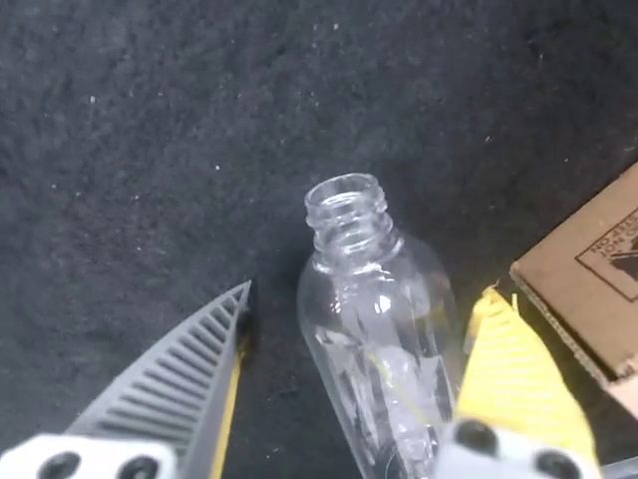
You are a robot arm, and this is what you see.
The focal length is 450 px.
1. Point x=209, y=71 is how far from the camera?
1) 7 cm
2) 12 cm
2
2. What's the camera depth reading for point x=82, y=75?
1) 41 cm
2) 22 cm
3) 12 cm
3
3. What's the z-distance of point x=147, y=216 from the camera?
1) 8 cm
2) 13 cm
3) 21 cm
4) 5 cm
2
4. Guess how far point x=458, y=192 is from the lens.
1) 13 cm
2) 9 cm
1
